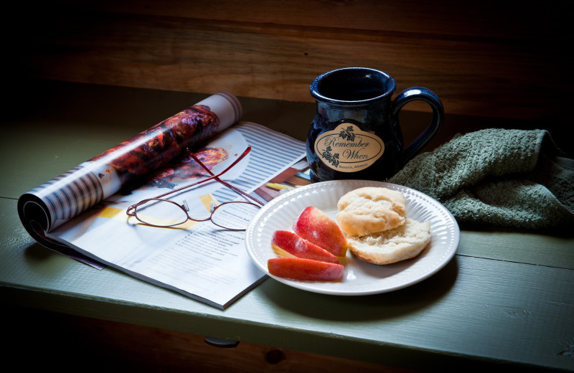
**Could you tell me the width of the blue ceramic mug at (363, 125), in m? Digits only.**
0.116

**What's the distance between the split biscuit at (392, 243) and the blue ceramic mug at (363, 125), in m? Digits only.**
0.127

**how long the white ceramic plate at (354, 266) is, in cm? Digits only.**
18.6

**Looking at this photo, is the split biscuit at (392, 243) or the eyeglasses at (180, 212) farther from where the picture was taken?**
eyeglasses

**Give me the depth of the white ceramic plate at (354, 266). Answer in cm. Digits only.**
66.9

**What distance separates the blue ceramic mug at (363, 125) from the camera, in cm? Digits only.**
73.3

